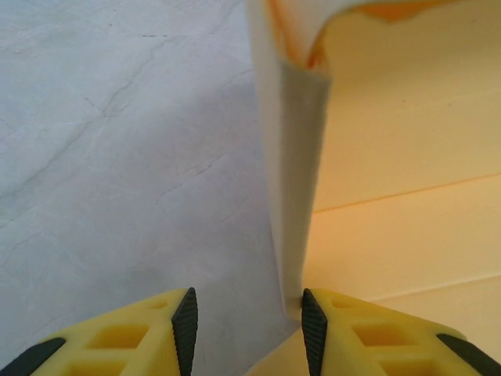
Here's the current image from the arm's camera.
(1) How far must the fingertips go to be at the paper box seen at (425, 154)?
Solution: ~7.8 centimetres
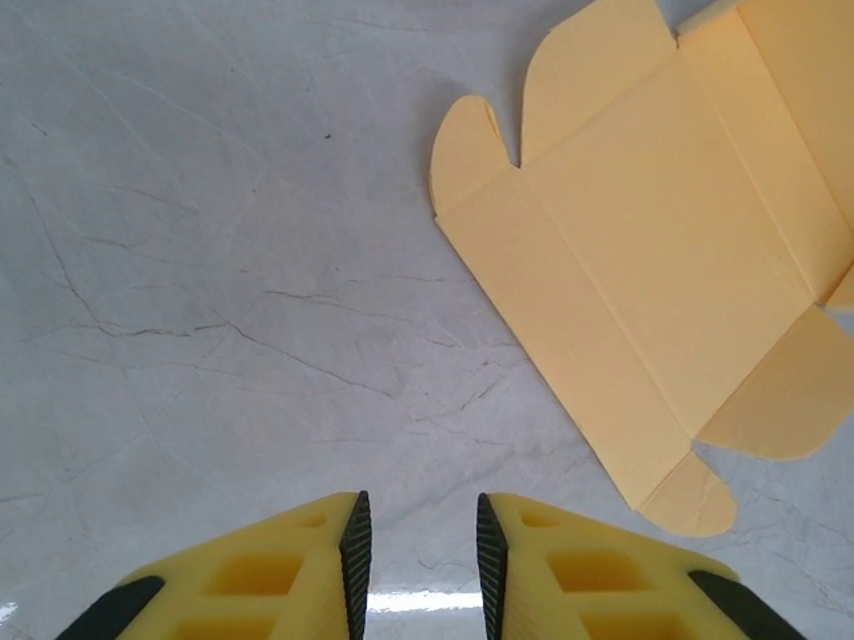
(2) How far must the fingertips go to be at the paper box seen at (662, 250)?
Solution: ~18.0 centimetres
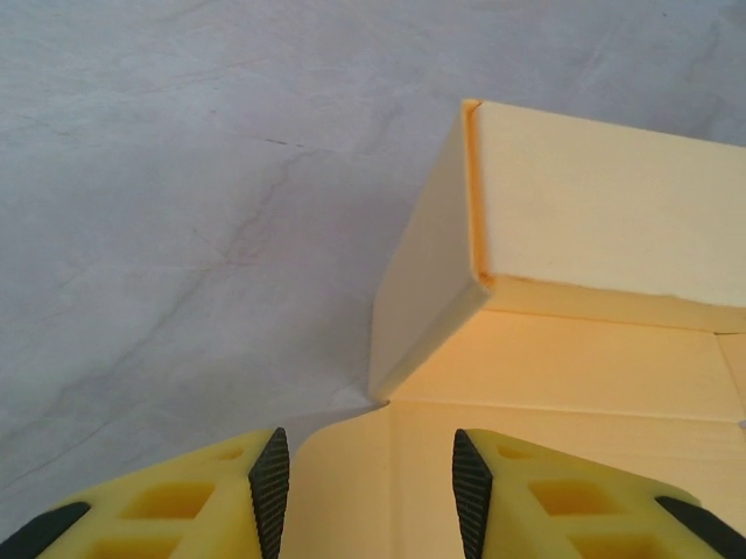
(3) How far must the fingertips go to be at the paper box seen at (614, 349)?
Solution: ~13.5 centimetres
